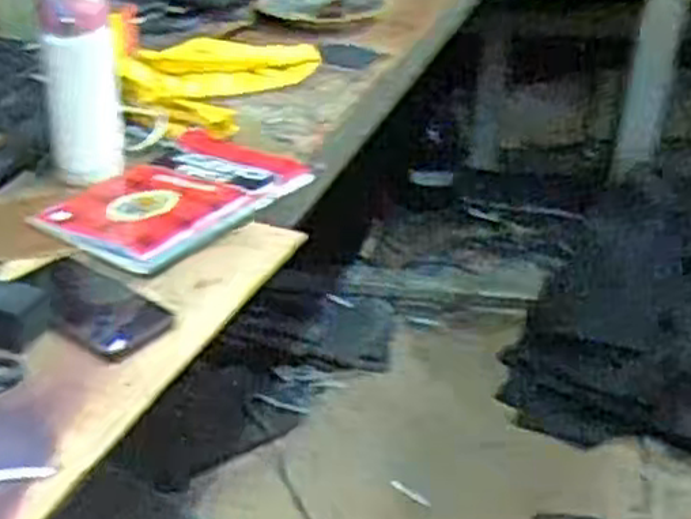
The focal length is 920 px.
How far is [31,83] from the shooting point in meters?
1.03

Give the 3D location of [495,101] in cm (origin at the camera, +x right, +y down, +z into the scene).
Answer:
(36.3, -39.7, 237.6)

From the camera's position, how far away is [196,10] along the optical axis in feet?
4.50

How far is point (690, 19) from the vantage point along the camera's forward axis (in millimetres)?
1942

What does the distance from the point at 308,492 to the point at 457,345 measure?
1.635 ft

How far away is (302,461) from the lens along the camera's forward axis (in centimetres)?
169.0

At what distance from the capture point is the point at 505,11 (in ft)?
6.65

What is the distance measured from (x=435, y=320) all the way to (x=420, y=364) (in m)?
0.25

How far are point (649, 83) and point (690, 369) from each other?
583 mm

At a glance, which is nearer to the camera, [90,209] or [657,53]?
[90,209]

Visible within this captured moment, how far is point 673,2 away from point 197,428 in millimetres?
1240

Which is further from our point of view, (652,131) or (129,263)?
(652,131)

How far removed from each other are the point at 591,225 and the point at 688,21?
2.164 ft

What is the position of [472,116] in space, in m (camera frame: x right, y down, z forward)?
(0.311, -0.364, 2.400)

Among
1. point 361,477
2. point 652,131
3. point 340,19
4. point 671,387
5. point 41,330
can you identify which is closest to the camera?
point 41,330

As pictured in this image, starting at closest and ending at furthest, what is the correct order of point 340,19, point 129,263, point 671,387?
point 129,263
point 340,19
point 671,387

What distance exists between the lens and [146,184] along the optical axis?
947 mm

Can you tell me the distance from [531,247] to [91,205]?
5.277 feet

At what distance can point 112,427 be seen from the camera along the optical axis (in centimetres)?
65.1

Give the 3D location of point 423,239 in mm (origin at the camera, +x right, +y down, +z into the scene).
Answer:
(181, -53, 2313)

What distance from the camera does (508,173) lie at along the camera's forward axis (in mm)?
2622

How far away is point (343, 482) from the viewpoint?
1.69m

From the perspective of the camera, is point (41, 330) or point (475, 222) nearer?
point (41, 330)
